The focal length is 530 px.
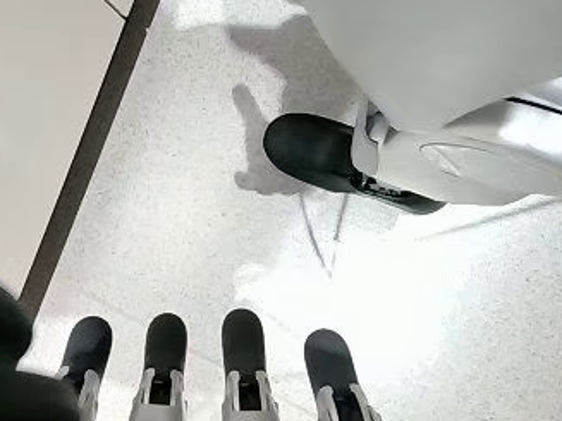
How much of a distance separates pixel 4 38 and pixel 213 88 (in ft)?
0.85

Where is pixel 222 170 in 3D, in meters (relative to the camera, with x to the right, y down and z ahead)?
(-0.066, -0.044, 0.598)

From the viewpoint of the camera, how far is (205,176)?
59.9 cm

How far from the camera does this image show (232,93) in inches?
23.61

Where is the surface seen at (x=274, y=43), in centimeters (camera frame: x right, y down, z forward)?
(-1.0, -18.0, 60.0)

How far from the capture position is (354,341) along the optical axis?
588mm

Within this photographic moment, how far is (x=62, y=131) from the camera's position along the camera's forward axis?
492 mm

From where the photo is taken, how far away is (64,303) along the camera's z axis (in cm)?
60.4

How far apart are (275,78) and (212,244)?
0.639ft

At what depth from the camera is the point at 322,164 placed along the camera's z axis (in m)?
0.56

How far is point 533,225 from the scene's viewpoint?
58.2cm

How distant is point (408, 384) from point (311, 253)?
0.16 m

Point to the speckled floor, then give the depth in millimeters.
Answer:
(531,329), 583 millimeters

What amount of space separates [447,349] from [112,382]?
36.4cm

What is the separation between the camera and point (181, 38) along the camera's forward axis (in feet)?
1.99
